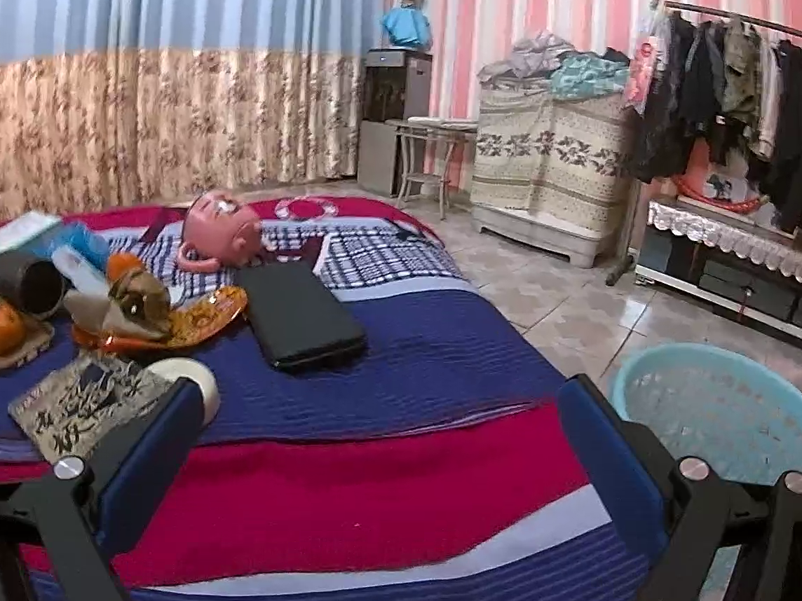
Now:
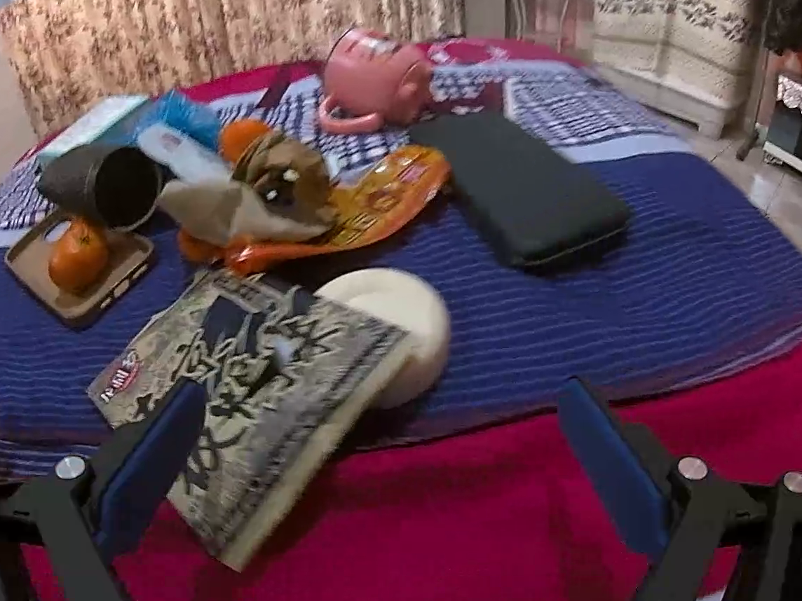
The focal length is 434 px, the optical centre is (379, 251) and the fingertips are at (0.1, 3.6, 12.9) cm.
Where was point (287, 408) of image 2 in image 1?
[116, 416]
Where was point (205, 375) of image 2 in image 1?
[77, 400]
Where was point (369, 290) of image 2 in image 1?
[175, 369]
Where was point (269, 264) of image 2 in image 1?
[122, 348]
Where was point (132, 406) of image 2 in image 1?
[34, 416]
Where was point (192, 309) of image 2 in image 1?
[75, 369]
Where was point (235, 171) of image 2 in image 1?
[111, 289]
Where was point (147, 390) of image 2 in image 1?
[44, 408]
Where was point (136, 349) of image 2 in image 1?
[40, 387]
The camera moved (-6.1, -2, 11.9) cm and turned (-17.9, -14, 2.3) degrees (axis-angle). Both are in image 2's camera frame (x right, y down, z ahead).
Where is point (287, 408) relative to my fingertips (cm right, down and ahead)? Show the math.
Same point in image 1: (116, 416)
Lens distortion: too large to triangulate
Depth by eye ≈ 11.9 cm
Right of the camera ≈ -2.7 cm
Down from the camera ≈ 4.6 cm
Offset = (right, down, depth) - fingertips = (-2.7, 4.6, 11.9) - (0.1, 3.6, 12.9) = (-2.8, 1.0, -1.0) cm
Between the fingers? maybe
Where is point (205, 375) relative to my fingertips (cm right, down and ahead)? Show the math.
Same point in image 1: (77, 400)
Lens distortion: too large to triangulate
Depth by eye ≈ 13.8 cm
Right of the camera ≈ -6.1 cm
Down from the camera ≈ 4.3 cm
Offset = (right, down, depth) - fingertips = (-6.1, 4.3, 13.8) - (0.1, 3.6, 12.9) = (-6.2, 0.7, 0.9) cm
Between the fingers? no
